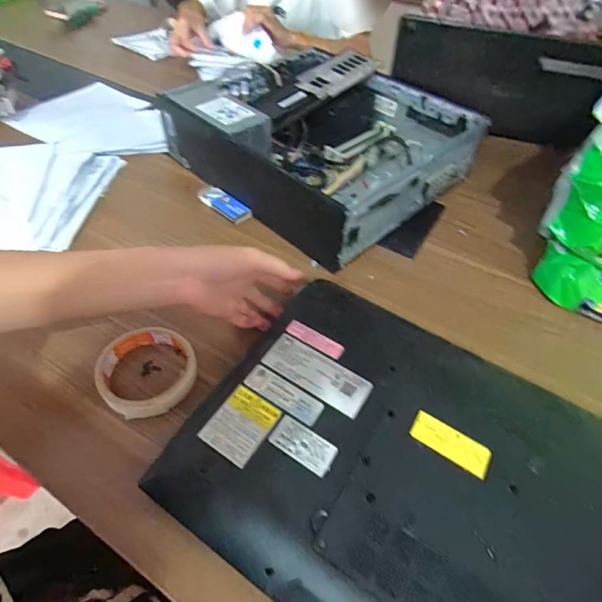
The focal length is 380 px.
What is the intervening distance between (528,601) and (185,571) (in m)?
0.236

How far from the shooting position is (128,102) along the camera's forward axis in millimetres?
776

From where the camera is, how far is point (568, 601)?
0.256 m

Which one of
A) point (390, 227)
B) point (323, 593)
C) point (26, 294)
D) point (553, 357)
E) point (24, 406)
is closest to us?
point (323, 593)

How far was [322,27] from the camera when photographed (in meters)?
1.141

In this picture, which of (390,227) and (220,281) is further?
(390,227)

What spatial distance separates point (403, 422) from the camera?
0.330 m

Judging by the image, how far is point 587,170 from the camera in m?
0.395

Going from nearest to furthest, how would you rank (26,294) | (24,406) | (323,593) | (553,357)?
(323,593)
(26,294)
(24,406)
(553,357)

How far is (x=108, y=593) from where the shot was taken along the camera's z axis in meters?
0.342

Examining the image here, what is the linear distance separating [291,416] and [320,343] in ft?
0.261

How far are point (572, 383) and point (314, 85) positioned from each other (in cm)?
56.8

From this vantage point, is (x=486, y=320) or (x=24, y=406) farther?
(x=486, y=320)

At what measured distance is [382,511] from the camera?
0.927ft

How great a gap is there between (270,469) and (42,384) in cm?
24.4

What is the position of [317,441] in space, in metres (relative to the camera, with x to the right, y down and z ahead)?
(0.014, 0.115, 0.314)

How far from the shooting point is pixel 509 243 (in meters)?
0.544

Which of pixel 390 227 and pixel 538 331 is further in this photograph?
pixel 390 227

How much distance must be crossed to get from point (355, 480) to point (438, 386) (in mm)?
118

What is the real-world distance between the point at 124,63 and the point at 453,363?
0.993m

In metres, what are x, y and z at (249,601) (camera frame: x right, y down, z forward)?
(-0.036, 0.212, 0.271)

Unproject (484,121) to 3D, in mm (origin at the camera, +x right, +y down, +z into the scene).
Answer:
(271, -264, 567)

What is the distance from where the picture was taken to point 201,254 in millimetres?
319
